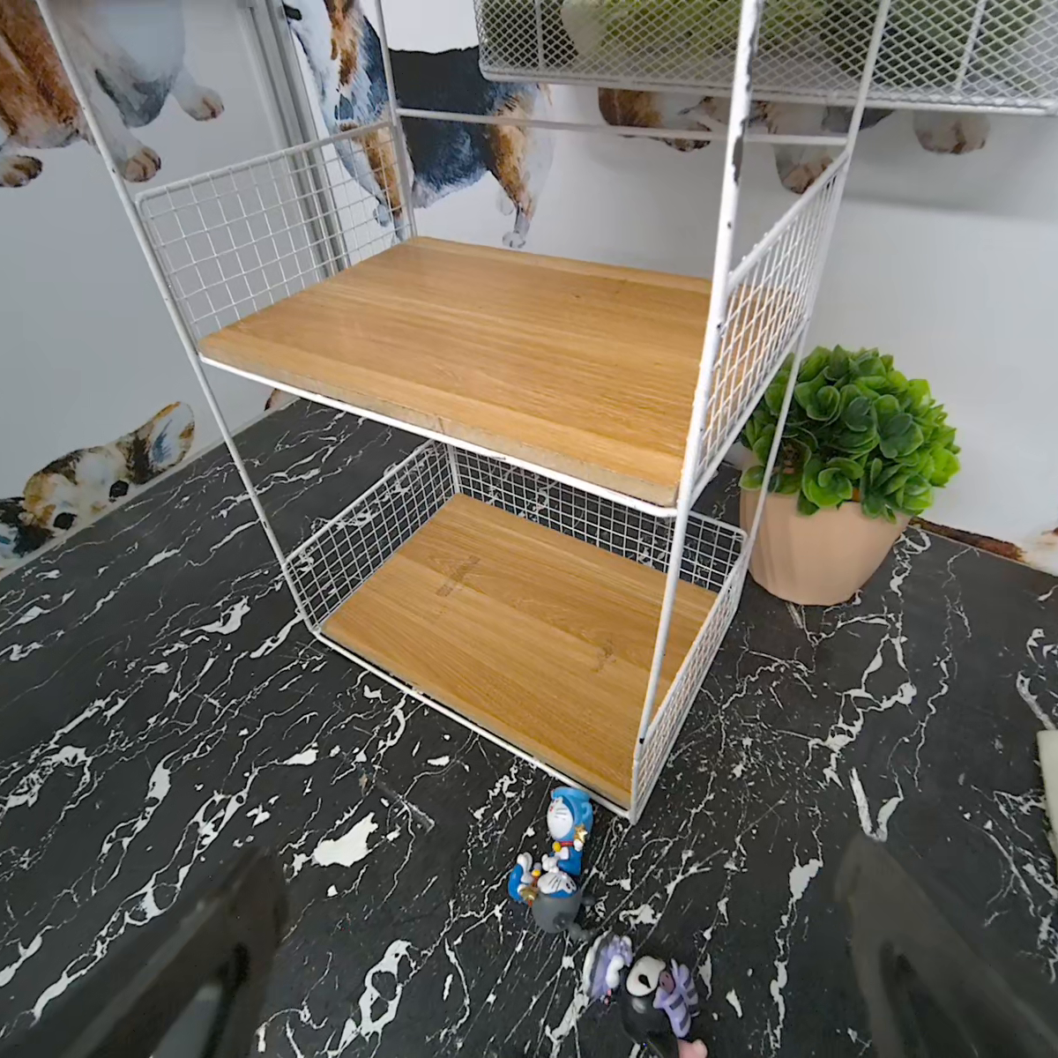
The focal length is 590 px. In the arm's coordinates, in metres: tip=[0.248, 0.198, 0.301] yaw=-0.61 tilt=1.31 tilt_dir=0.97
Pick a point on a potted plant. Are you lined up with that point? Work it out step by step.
Potted plant: pixel (868, 450)
Where the gripper would land if lowered vertically: below the image
Gap right in the image ≈ 0.188 m
Gap up in the image ≈ 0.284 m
Image right, in the arm's axes = (cos(yaw), sin(yaw)) = (cos(-0.61), sin(-0.61)) = (0.820, -0.573)
Image up, in the arm's axes = (-sin(yaw), cos(yaw)) = (0.573, 0.820)
Move = gap right · image right + gap up · image up = 0.188 · (0.820, -0.573) + 0.284 · (0.573, 0.820) = (0.317, 0.125) m
New position = tip + move = (0.248, 0.198) + (0.317, 0.125) = (0.565, 0.323) m
Length of the move = √(0.317² + 0.125²) = 0.341 m
Lined up (within 0.02 m)? 0.341 ≥ 0.02, so no
